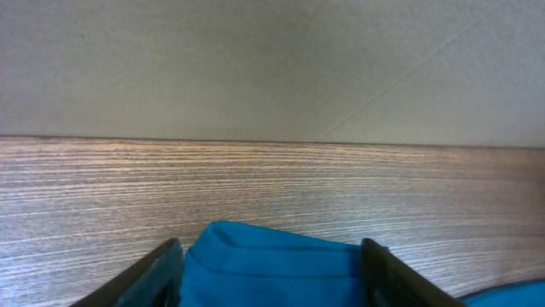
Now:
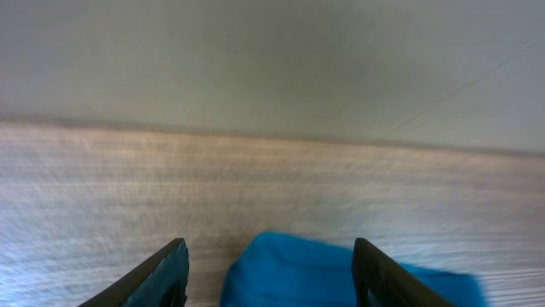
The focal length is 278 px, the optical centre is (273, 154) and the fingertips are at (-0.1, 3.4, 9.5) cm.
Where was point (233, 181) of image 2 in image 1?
[192, 179]
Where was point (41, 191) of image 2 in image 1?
[23, 195]
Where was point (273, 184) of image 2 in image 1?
[227, 181]
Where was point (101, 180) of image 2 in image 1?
[76, 183]
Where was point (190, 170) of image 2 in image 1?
[154, 172]
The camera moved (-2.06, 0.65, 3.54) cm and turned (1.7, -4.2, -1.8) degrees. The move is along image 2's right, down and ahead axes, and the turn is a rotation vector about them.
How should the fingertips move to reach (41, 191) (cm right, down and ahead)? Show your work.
In image 1: (23, 195)
Lens distortion: small
Corrected for the turn = (23, 195) rotated by (-1.7, 4.2, 1.8) degrees = (56, 194)
Shift in x = 56 - 41 = 15 px
Pixels from centre = 56 - 273 = -217 px
Depth = (focal length · move right - pixels from centre · move ahead) / shift = (278 · (-2.06) - (-217) · 3.54) / 15 = (-572.68 - (-768.18)) / 15 = 195.5 / 15 = 13.0 cm
Right of the camera ≈ -11.0 cm
Down from the camera ≈ 1.8 cm
Offset = (right, down, depth) - fingertips = (-11.0, 1.8, 13.0) - (-0.1, 3.4, 9.5) = (-10.9, -1.6, 3.5) cm
Is that point where the fingertips would close? no
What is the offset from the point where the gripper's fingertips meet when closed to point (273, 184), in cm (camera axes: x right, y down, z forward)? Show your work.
In image 1: (227, 181)
Lens distortion: small
Corrected for the turn = (227, 181) rotated by (-1.7, 4.2, 1.8) degrees = (247, 188)
Shift in x = 247 - 273 = -26 px
Pixels from centre = 247 - 273 = -26 px
Depth = (focal length · move right - pixels from centre · move ahead) / shift = (278 · (-2.06) - (-26) · 3.54) / (-26) = (-572.68 - (-92.04)) / (-26) = -480.64 / (-26) = 18.5 cm
Right of the camera = (x - centre x) · depth / focal length = (273 - 273) · 18.5 / 278 = 0.0 cm
Down from the camera = (y - centre y) · depth / focal length = (184 - 154) · 18.5 / 278 = 2.0 cm
Offset = (right, down, depth) - fingertips = (0.0, 2.0, 18.5) - (-0.1, 3.4, 9.5) = (0.1, -1.4, 9.0) cm
Is that point where the fingertips would close? no
